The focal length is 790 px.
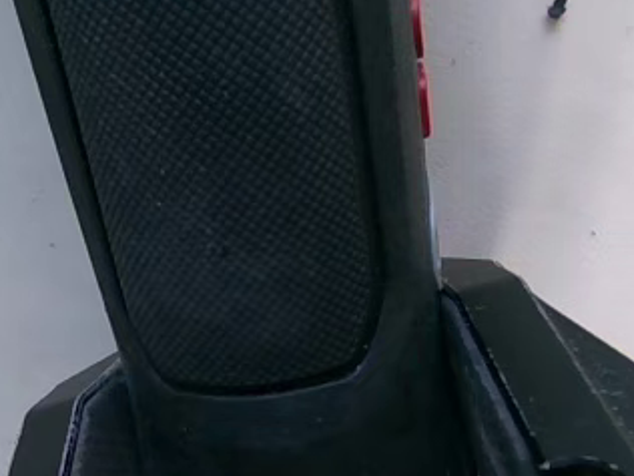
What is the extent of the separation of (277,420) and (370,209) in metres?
0.022

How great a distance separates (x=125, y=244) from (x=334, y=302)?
20 mm

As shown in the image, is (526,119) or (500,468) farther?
(526,119)

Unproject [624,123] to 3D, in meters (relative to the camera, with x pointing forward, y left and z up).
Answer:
(0.102, -0.038, 0.014)

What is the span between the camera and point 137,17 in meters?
0.064

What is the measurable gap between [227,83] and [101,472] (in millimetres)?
40

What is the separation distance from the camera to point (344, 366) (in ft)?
0.242

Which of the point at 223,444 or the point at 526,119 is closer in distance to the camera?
the point at 223,444

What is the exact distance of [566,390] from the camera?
68 millimetres

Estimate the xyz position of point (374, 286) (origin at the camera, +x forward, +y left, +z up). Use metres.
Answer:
(0.073, -0.005, -0.004)

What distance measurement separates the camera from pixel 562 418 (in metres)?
0.065

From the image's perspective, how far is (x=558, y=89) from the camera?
0.100 meters

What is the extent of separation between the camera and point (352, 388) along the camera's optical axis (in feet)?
0.244

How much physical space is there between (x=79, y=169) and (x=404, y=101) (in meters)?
0.030

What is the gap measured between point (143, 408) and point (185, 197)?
0.080 ft

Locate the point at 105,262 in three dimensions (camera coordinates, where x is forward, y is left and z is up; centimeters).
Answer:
(7.4, 2.0, -0.2)

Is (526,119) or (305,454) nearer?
(305,454)

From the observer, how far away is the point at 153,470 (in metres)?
0.081

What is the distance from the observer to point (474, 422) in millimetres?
77

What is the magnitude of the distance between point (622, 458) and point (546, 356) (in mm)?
12

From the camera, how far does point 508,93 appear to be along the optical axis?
0.328ft
